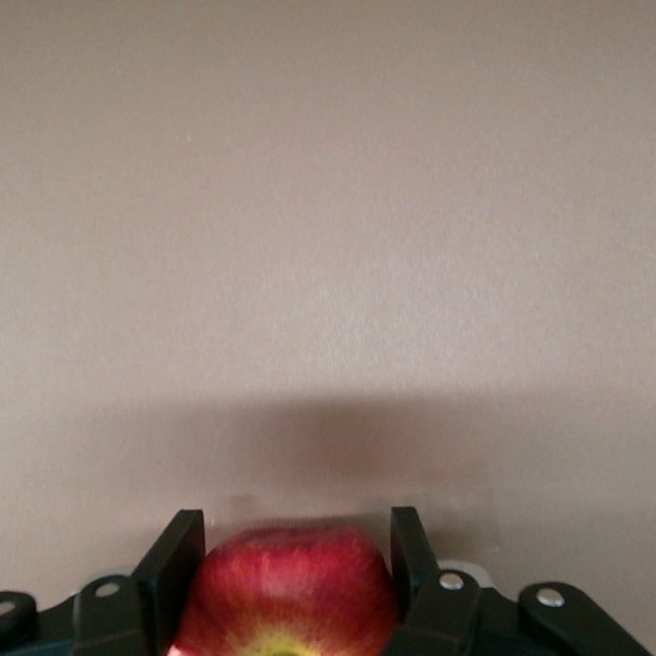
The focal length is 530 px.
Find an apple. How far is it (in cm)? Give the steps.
Position in the image: (287, 595)
Edge pixels: (190, 591), (394, 591)
Apparent span = 394 − 190 = 204 px
True span ≈ 5.3 cm
Distance = focal length × true span ÷ apparent span = 530 × 5.3 ÷ 204 = 13.8 cm
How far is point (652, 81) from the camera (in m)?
0.184
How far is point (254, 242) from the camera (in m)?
0.191
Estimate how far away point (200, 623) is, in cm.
12.9
